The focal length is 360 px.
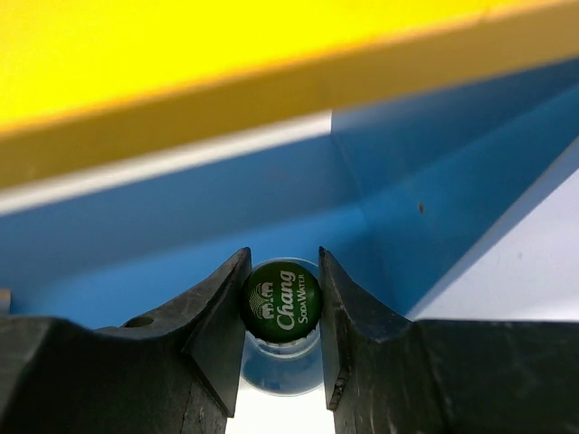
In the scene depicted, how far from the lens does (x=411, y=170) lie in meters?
0.188

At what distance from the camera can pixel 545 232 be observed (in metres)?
0.316

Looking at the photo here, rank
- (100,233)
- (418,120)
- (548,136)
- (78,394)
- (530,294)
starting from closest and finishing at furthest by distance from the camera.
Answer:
(78,394)
(548,136)
(418,120)
(530,294)
(100,233)

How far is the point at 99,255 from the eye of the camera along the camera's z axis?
323 millimetres

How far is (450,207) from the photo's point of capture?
6.10 inches

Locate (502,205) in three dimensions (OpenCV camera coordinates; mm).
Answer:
(69, -3, 119)

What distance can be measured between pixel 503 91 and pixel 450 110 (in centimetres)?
3.1

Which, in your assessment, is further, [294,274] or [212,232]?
[212,232]

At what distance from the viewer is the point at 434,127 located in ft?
0.492

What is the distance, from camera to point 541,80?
0.291 ft

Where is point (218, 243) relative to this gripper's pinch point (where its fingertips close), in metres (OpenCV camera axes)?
(-0.065, 0.007, 0.171)

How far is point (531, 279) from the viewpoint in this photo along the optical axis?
29.8cm

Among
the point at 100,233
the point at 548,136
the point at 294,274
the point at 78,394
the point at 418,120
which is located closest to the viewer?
the point at 78,394

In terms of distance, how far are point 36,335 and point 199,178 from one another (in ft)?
1.087

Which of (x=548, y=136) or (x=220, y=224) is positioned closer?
(x=548, y=136)

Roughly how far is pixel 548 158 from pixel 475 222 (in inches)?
1.83

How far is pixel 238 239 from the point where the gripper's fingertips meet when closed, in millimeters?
178

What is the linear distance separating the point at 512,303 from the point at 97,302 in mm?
350

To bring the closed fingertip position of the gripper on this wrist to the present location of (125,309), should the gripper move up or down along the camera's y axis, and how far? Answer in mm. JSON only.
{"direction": "down", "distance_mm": 61}

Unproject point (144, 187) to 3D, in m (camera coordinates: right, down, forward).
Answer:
(-0.152, -0.028, 0.354)

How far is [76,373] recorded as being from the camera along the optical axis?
3.1 centimetres

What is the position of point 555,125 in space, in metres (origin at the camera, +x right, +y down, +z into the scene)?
(0.066, -0.023, 0.090)

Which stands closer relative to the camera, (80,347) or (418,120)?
(80,347)

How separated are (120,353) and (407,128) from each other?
173 mm

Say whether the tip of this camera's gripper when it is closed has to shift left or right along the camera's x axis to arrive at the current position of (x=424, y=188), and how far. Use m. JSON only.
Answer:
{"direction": "right", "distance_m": 0.069}

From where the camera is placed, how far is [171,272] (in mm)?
311

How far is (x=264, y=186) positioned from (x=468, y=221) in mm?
226
